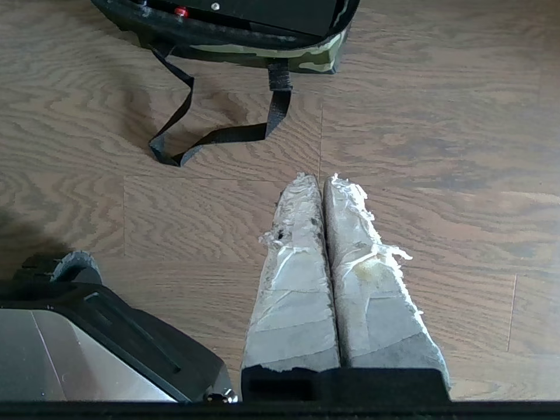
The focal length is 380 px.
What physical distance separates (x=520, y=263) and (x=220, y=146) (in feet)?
1.641

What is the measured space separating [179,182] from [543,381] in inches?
26.42

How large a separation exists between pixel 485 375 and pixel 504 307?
118mm

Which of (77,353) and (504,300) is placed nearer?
(77,353)

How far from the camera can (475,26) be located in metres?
0.539

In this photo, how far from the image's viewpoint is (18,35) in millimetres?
568

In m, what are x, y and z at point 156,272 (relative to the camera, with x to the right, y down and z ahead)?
(-0.196, 0.099, 0.596)

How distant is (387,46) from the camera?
547 millimetres

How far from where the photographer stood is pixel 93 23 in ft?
1.842

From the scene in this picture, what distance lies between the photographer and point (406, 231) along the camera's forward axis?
0.572 meters

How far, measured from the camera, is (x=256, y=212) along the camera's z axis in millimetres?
580

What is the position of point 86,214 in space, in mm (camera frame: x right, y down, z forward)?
(-305, 8, 591)

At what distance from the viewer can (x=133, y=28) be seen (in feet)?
1.451

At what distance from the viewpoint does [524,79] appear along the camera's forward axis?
1.781 ft

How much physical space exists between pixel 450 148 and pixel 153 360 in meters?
0.490

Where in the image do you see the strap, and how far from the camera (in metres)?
(217, 135), 0.563 metres

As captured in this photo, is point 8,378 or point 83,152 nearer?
point 8,378
